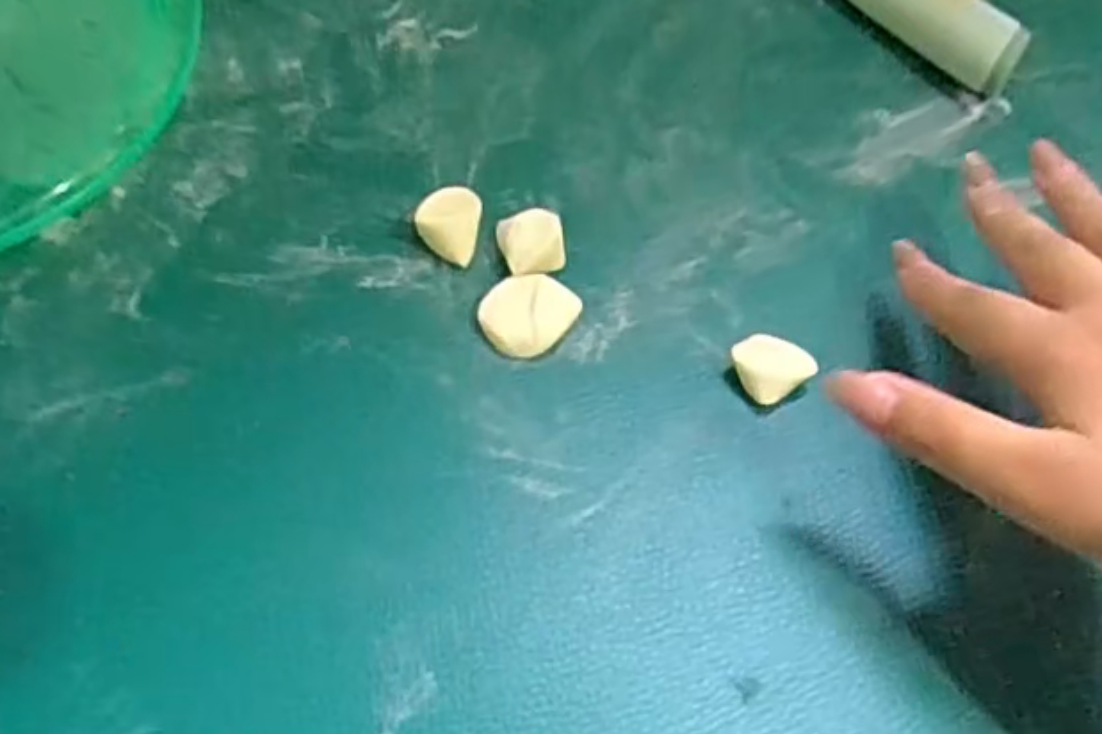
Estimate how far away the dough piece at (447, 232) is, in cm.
37.3
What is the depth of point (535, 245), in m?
0.364
